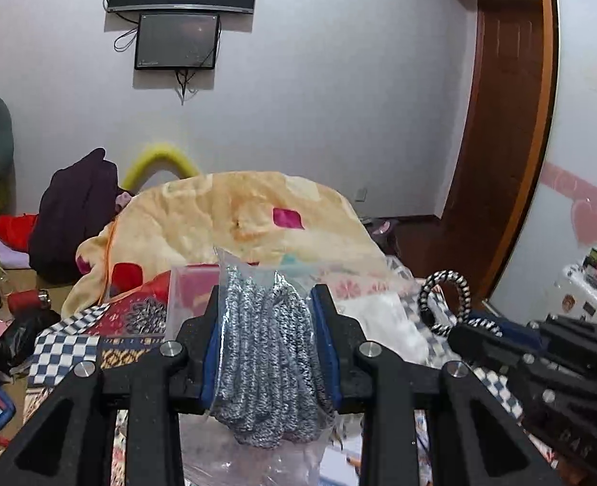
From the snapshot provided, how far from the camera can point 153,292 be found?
17.02 inches

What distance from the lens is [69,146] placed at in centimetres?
113.0

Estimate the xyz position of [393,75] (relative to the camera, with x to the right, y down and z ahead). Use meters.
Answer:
(0.647, -1.066, 1.624)

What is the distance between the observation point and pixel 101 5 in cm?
82.8

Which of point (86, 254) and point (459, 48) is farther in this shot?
point (459, 48)

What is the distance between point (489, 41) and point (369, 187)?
1582mm

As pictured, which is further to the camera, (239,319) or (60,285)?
(60,285)

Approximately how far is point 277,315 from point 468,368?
2.74 inches

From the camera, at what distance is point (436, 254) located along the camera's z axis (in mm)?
2041

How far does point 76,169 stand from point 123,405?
97.6 centimetres

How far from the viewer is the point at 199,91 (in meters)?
1.28

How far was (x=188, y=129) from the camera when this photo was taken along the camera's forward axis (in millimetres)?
1368

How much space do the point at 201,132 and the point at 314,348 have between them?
152.3 cm

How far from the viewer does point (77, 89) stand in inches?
39.72

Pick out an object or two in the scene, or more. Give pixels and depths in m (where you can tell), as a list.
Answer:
- wooden wardrobe [506, 101]: 1.539 m
- cream blanket [233, 207]: 0.784 m
- clear plastic bag [257, 475]

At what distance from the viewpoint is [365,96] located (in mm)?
1632

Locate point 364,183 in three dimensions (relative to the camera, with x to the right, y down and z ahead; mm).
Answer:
(463, -403, 1969)

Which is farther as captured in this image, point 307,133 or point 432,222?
point 432,222
